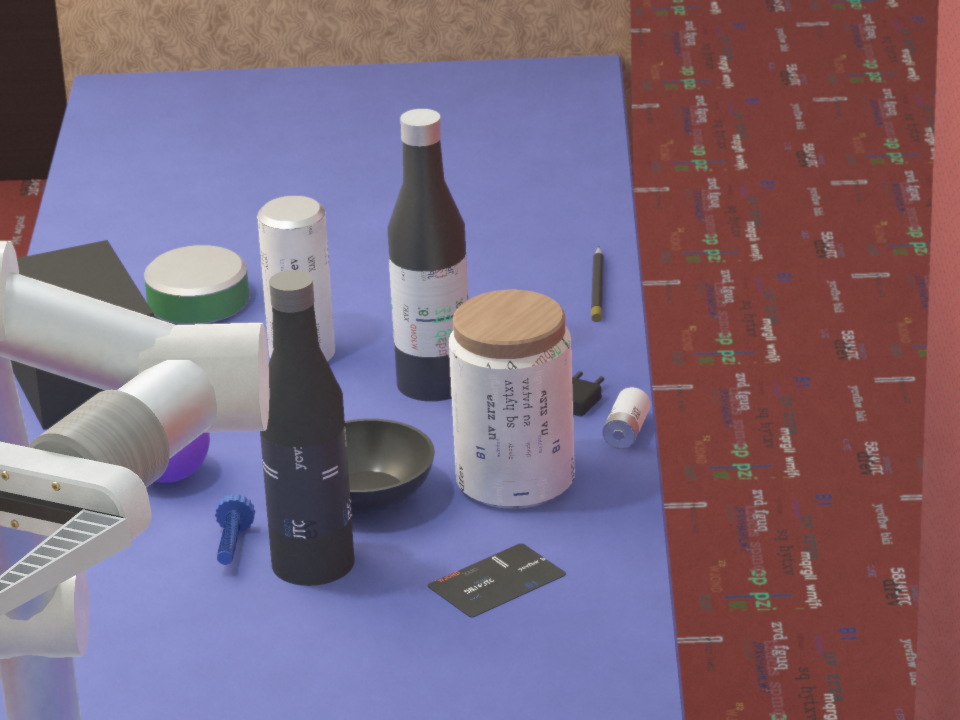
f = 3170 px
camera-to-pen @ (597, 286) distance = 8.6 feet
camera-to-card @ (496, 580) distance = 7.4 feet
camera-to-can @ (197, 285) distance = 8.5 feet
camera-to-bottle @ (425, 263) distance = 7.9 feet
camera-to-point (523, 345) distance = 7.5 feet
